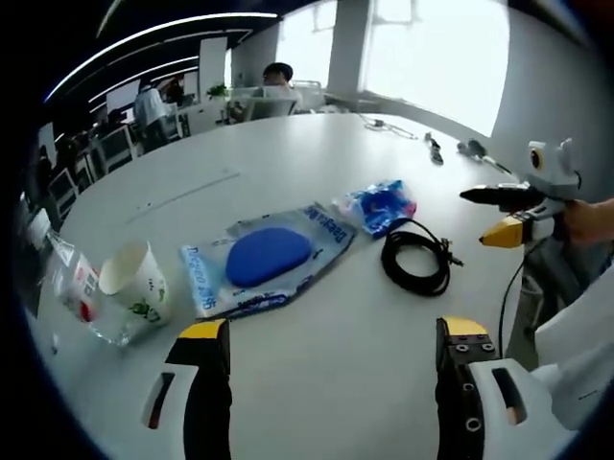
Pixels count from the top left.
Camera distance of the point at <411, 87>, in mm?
1701 mm
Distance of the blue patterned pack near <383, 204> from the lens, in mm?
337 mm
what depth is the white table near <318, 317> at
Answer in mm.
197 mm
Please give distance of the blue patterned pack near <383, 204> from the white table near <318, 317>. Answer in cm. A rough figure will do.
22 cm
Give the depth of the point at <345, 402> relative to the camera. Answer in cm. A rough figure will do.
13 cm
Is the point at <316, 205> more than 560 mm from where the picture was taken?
No
